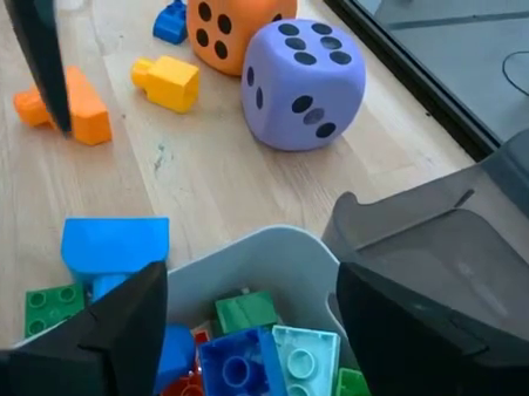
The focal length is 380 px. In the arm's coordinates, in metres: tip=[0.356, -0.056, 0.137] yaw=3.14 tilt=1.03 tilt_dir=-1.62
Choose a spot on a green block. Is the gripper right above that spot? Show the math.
Green block: pixel (244, 311)
Going straight down, the gripper lands at: (229, 359)
Offset right in the picture ≈ 0.011 m
Offset up in the picture ≈ 0.034 m
Picture right, in the arm's axes = (cos(yaw), sin(yaw)) = (cos(3.14), sin(3.14)) = (-1.000, 0.002)
Picture up, in the arm's axes = (-sin(yaw), cos(yaw)) = (-0.002, -1.000)
Move = offset right × picture right + offset up × picture up = 0.011 × (-1.000, 0.002) + 0.034 × (-0.002, -1.000) = (-0.011, -0.034) m
Target = tip + move = (0.356, -0.056) + (-0.011, -0.034) = (0.345, -0.090) m
Length of the move = √((-0.011)² + (-0.034)²) = 0.036 m
Lined up (within 0.02 m)? 0.036 ≥ 0.02, so no
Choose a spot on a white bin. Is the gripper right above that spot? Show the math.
White bin: pixel (280, 263)
Going straight down, the gripper lands at: (229, 359)
Offset right in the picture ≈ 0.029 m
Offset up in the picture ≈ 0.052 m
Picture right, in the arm's axes = (cos(yaw), sin(yaw)) = (cos(3.14), sin(3.14)) = (-1.000, 0.002)
Picture up, in the arm's axes = (-sin(yaw), cos(yaw)) = (-0.002, -1.000)
Move = offset right × picture right + offset up × picture up = 0.029 × (-1.000, 0.002) + 0.052 × (-0.002, -1.000) = (-0.029, -0.052) m
Target = tip + move = (0.356, -0.056) + (-0.029, -0.052) = (0.327, -0.108) m
Length of the move = √((-0.029)² + (-0.052)²) = 0.060 m
Lined up (within 0.02 m)? 0.060 ≥ 0.02, so no
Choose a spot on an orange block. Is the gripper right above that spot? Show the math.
Orange block: pixel (90, 118)
Going straight down, the gripper lands at: (229, 359)
Offset right in the picture ≈ -0.100 m
Offset up in the picture ≈ 0.179 m
Picture right, in the arm's axes = (cos(yaw), sin(yaw)) = (cos(3.14), sin(3.14)) = (-1.000, 0.002)
Picture up, in the arm's axes = (-sin(yaw), cos(yaw)) = (-0.002, -1.000)
Move = offset right × picture right + offset up × picture up = -0.100 × (-1.000, 0.002) + 0.179 × (-0.002, -1.000) = (0.100, -0.179) m
Target = tip + move = (0.356, -0.056) + (0.100, -0.179) = (0.456, -0.235) m
Length of the move = √(0.100² + (-0.179)²) = 0.205 m
Lined up (within 0.02 m)? 0.205 ≥ 0.02, so no
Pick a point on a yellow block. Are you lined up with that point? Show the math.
Yellow block: pixel (165, 77)
Going straight down, the gripper lands at: (229, 359)
Offset right in the picture ≈ -0.048 m
Offset up in the picture ≈ 0.232 m
Picture right, in the arm's axes = (cos(yaw), sin(yaw)) = (cos(3.14), sin(3.14)) = (-1.000, 0.002)
Picture up, in the arm's axes = (-sin(yaw), cos(yaw)) = (-0.002, -1.000)
Move = offset right × picture right + offset up × picture up = -0.048 × (-1.000, 0.002) + 0.232 × (-0.002, -1.000) = (0.048, -0.232) m
Target = tip + move = (0.356, -0.056) + (0.048, -0.232) = (0.404, -0.288) m
Length of the move = √(0.048² + (-0.232)²) = 0.237 m
Lined up (within 0.02 m)? 0.237 ≥ 0.02, so no
